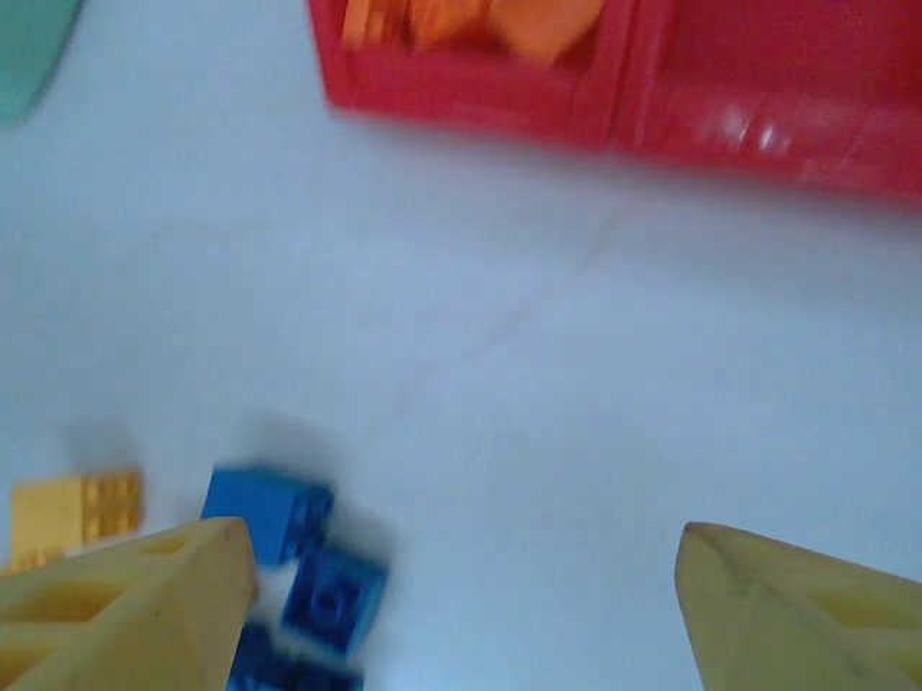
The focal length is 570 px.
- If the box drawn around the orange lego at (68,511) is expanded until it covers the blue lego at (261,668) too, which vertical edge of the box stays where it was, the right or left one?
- left
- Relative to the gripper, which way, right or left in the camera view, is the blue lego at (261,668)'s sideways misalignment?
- left
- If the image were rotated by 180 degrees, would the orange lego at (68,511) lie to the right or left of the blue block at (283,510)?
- right
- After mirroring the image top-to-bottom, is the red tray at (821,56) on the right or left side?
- right
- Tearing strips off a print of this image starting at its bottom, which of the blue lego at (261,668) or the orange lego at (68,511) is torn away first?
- the blue lego
